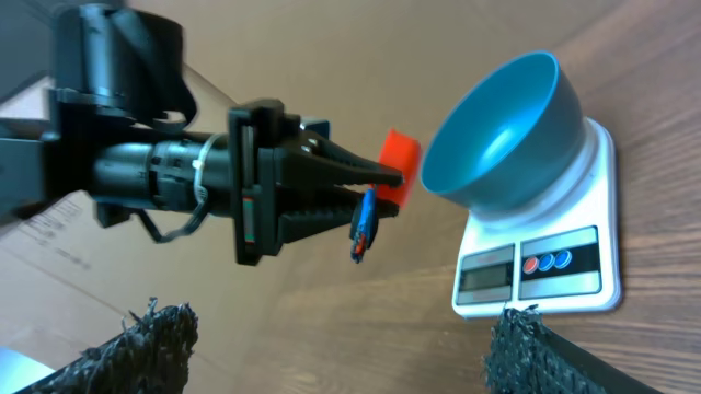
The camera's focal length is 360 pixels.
Estimate how far from the lens the spot at (554, 317) is.
Answer: 27.7 centimeters or so.
What's the as-the-crow-flies distance from the spot at (490, 212) to the spot at (554, 317)?
Answer: It's about 10.4 centimeters.
At what distance from the camera does the spot at (95, 322) appear?
Answer: The spot at (95, 322) sits about 78.0 centimeters away.
Tell me the distance between the camera and the spot at (434, 204).
Answer: It's 55.6 centimeters away.
what is distance of the spot at (121, 268) to the camera
Answer: Around 82.2 centimeters.
